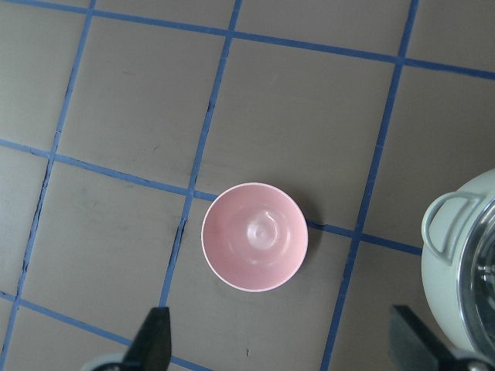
Query: Is the pot at [458, 226] positioned on the right or on the left of the pink bowl at [255, 229], as seen in the image?
Result: right
Query: Does the pink bowl at [255, 229] measure wider than 200 millimetres? (Y/N)
Result: N.
